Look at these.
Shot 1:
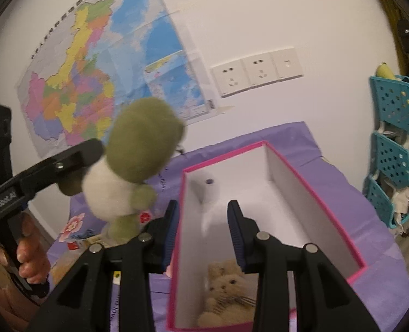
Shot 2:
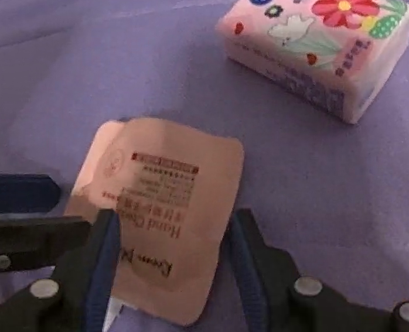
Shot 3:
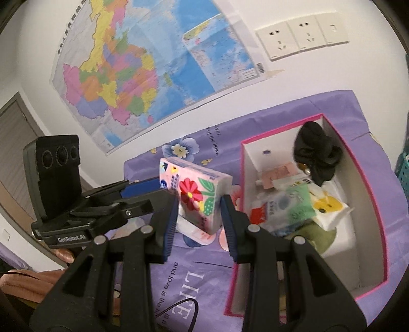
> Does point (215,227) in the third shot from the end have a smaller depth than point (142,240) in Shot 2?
nope
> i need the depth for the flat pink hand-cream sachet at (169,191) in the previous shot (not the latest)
approx. 0.131m
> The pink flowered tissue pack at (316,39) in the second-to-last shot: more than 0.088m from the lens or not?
yep
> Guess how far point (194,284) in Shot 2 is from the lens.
approx. 0.121m
